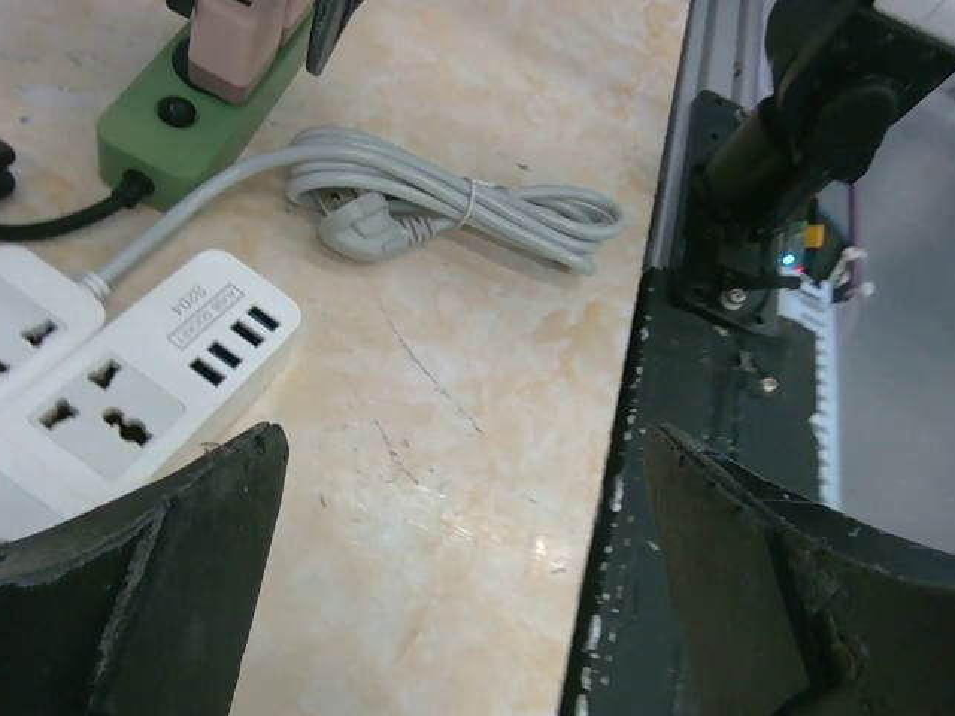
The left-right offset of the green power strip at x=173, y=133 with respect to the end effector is twelve centimetres to the left.
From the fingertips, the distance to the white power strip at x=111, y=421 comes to thirteen centimetres.
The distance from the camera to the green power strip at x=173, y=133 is twenty-seven centimetres.
